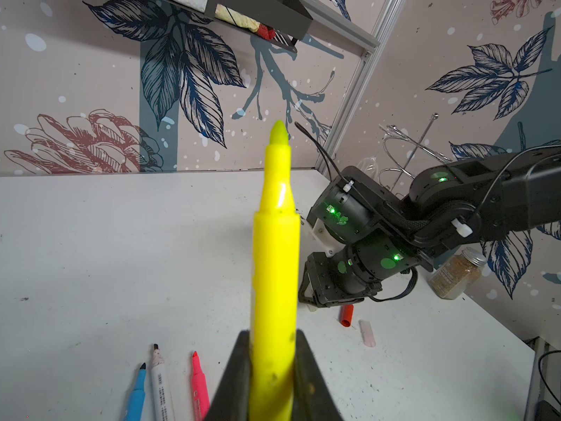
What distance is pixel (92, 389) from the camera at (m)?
0.231
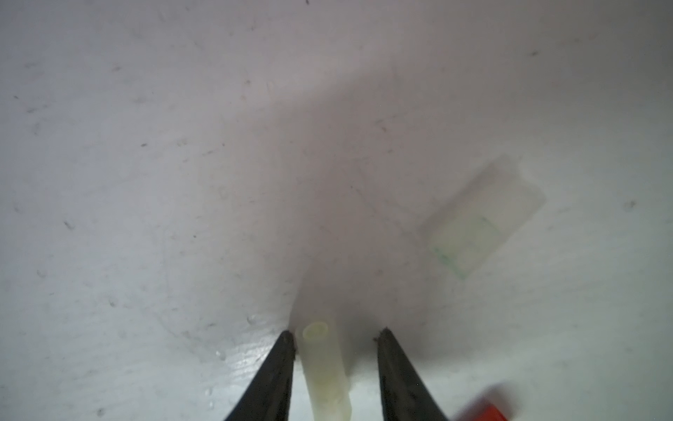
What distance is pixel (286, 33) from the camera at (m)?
0.083
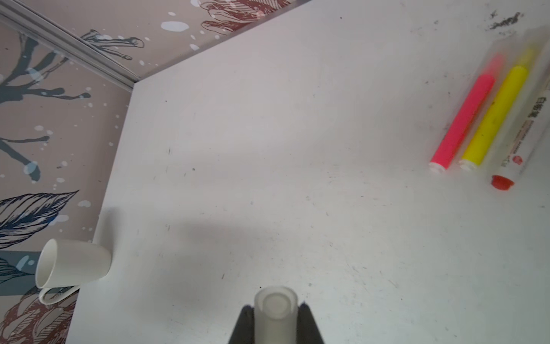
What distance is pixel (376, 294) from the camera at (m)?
0.262
